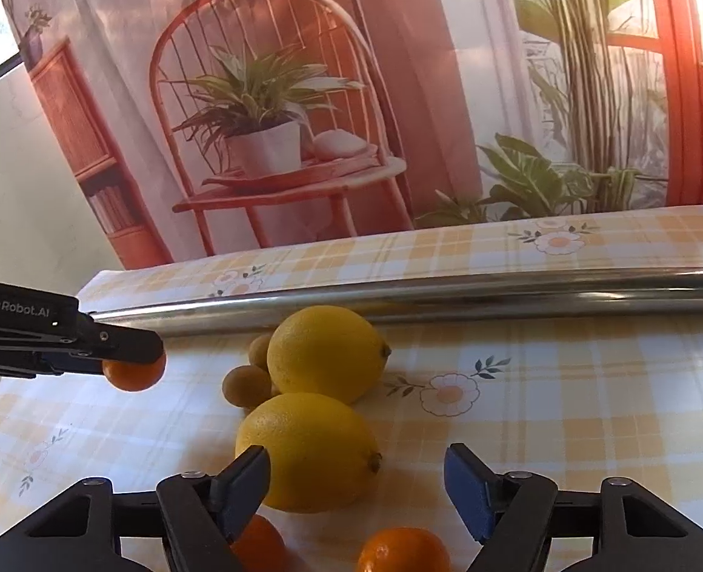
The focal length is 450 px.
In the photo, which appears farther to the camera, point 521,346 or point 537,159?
point 537,159

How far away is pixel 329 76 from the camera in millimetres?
621

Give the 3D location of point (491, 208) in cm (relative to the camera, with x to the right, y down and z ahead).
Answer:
(21.3, -12.3, 67.2)

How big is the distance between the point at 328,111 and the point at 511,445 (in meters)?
0.59

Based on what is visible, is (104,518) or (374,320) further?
(374,320)

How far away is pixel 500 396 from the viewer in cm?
21.9

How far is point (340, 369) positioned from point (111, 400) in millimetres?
213

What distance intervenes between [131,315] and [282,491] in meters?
0.27

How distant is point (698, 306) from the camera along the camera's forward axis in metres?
0.21

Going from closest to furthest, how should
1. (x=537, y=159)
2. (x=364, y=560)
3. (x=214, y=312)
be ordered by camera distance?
(x=364, y=560) → (x=214, y=312) → (x=537, y=159)

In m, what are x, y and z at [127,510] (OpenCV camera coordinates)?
(-0.048, 0.046, 0.079)

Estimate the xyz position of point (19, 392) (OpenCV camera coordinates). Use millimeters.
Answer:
(-358, 100, 381)

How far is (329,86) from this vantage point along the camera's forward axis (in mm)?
631

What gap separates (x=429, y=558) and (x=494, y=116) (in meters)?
0.58

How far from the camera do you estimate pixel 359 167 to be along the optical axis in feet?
2.29

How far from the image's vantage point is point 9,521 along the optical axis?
23.3 centimetres

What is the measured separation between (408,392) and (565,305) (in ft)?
0.34

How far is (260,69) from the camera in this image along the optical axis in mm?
638

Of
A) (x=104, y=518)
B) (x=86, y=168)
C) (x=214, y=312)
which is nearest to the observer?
(x=104, y=518)

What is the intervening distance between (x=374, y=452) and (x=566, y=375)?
11.2cm

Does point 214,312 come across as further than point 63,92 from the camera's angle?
No

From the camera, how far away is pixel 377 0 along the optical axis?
52.9cm

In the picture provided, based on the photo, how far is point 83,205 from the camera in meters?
1.13
